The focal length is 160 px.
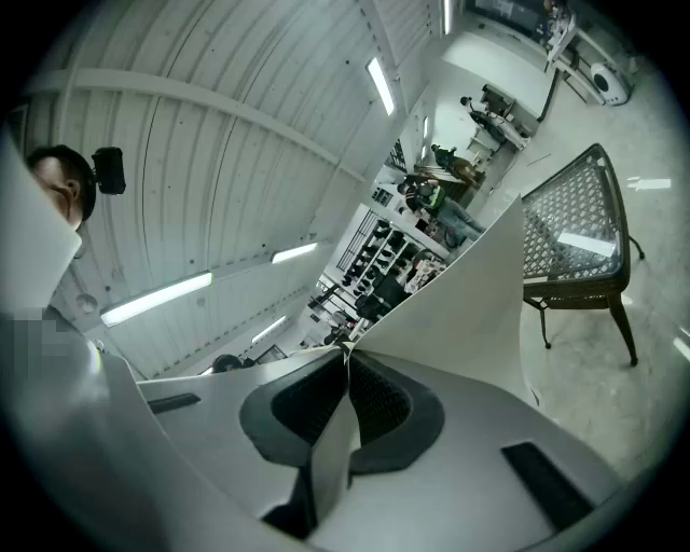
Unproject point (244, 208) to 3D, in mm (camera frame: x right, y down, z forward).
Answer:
(-1399, -852, 1946)

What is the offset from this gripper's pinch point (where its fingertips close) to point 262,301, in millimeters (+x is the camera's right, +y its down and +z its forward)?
(-2159, 743, 3805)

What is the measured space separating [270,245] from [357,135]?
2.81 metres

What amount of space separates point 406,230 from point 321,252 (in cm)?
266.8

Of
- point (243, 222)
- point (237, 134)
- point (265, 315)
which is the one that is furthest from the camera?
point (265, 315)

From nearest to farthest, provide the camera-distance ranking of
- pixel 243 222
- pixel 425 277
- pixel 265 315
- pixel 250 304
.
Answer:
pixel 243 222
pixel 425 277
pixel 250 304
pixel 265 315

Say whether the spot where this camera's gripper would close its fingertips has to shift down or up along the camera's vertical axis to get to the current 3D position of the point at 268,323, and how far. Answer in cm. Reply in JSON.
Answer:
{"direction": "down", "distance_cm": 162.1}

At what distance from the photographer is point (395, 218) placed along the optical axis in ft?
13.88

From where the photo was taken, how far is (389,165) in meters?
6.09

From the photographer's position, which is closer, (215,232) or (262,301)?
(215,232)

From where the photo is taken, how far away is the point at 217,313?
261.3 cm

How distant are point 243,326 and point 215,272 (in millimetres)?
2374

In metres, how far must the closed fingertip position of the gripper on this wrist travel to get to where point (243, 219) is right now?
2.54

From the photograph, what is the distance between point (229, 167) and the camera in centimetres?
139.2

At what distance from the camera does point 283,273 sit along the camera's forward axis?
3.98 meters

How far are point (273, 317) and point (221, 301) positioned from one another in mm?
2441

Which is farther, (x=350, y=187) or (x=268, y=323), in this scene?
(x=268, y=323)

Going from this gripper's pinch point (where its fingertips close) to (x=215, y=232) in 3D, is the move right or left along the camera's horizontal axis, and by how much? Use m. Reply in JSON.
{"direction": "left", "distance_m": 1.695}

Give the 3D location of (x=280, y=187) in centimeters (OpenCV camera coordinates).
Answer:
(-100.4, -128.6, 224.8)

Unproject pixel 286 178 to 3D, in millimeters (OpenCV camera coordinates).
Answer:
(-914, -1408, 2211)

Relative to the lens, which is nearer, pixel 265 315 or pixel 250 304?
pixel 250 304

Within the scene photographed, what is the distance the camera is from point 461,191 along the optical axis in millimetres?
4700

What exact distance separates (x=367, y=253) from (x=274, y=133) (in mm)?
3398

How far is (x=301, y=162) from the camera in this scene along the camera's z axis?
2229mm

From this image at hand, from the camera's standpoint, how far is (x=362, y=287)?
4585 mm

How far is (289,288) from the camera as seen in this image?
4.90 metres

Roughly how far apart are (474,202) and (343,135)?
3.57m
